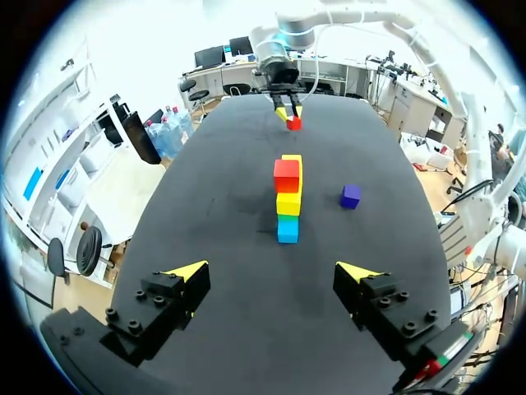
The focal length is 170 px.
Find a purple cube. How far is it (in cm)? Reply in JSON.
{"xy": [351, 193], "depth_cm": 28.4}
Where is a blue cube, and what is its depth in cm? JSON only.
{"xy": [288, 226], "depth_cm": 25.6}
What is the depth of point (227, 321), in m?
0.200
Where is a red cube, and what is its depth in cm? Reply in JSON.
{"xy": [285, 169], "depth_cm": 20.3}
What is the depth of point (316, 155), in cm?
39.5
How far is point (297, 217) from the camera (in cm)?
25.5
